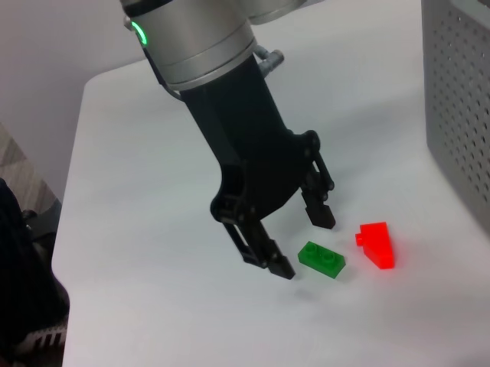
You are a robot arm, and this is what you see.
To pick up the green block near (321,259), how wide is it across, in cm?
1.7 centimetres

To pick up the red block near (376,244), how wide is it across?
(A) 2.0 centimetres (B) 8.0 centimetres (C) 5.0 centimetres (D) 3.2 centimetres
A

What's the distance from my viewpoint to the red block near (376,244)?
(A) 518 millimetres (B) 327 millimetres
B

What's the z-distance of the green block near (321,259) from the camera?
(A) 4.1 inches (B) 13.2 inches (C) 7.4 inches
B

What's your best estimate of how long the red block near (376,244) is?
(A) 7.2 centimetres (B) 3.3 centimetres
B

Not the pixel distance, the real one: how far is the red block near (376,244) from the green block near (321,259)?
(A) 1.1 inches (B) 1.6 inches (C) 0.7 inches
B

